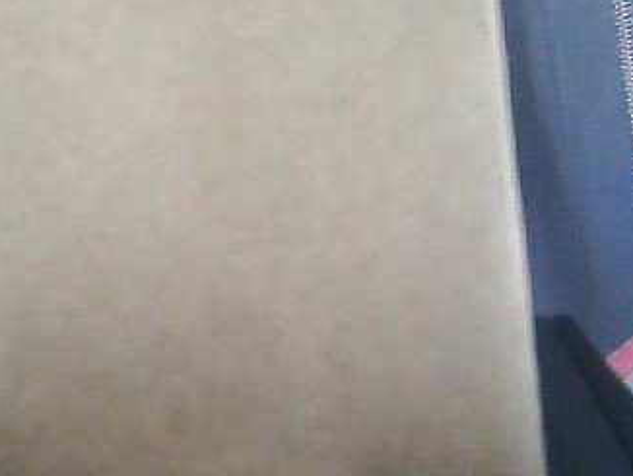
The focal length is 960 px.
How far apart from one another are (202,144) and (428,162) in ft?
0.060

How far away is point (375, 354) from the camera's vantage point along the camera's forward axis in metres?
0.080

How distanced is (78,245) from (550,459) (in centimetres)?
4.1

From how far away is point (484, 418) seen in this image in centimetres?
8.1

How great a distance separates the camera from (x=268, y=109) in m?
0.077

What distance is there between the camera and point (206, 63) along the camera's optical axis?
0.249 feet

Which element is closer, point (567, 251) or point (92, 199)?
point (92, 199)

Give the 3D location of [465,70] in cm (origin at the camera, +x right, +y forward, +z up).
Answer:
(1.2, 7.7, 1.3)

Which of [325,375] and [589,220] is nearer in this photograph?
[325,375]

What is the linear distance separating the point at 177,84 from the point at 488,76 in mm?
25

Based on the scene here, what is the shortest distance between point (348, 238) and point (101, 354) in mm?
22

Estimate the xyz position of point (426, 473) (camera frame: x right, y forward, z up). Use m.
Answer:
(0.009, 0.082, -0.018)

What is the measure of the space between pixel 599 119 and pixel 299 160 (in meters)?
0.546

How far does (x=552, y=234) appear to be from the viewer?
1.780 ft

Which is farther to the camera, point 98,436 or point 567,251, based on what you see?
point 567,251

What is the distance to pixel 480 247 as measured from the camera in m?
0.080

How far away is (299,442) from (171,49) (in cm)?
3.4

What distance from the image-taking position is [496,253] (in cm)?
8.0

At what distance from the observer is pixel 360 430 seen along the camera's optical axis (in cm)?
8.1

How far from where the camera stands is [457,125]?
0.078 m

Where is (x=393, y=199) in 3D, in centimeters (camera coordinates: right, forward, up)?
(0.6, 7.9, 0.3)
